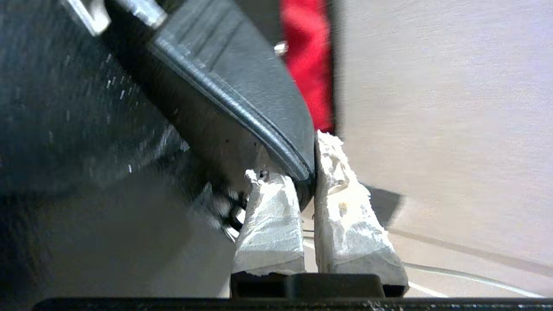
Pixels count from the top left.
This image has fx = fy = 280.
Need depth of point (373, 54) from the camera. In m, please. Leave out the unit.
0.210
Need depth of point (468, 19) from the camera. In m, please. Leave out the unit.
0.171
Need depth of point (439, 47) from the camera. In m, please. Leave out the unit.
0.190
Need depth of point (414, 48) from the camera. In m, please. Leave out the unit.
0.196
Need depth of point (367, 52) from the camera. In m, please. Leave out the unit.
0.210
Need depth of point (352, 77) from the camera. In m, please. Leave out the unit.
0.233
